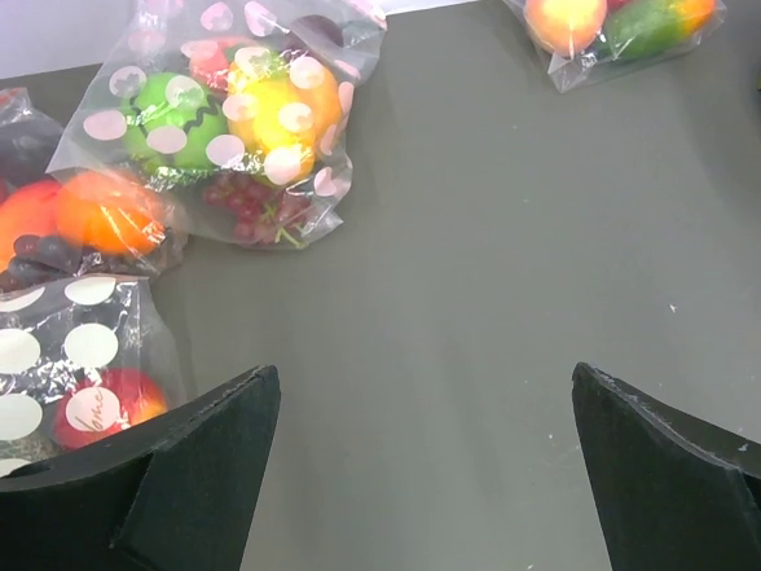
(1) If a tag for the gripper must sit beside it facing away from the red fruit seen at x=124, y=400, should it go on the gripper's right or left side? Format: JSON
Solution: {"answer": "right"}
(2) If the image centre were the origin and the x-axis pointed right, would the red fruit seen at x=124, y=400's x value be positive or negative? Format: JSON
Solution: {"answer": "negative"}
